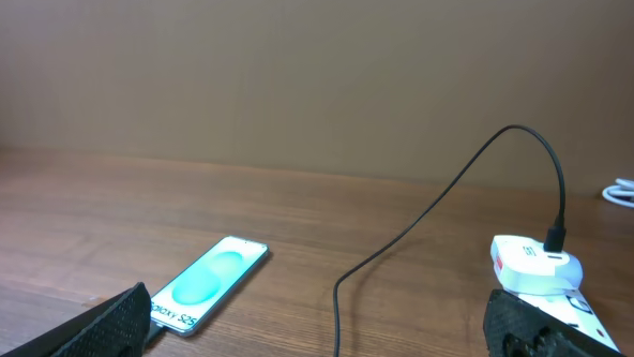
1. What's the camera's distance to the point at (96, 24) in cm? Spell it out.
sixty-five centimetres
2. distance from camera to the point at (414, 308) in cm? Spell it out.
thirty-five centimetres
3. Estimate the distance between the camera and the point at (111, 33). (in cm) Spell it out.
sixty-five centimetres
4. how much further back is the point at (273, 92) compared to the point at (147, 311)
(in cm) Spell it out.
fifty-three centimetres
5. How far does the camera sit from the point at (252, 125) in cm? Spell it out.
sixty-six centimetres
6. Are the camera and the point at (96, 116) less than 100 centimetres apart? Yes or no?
yes
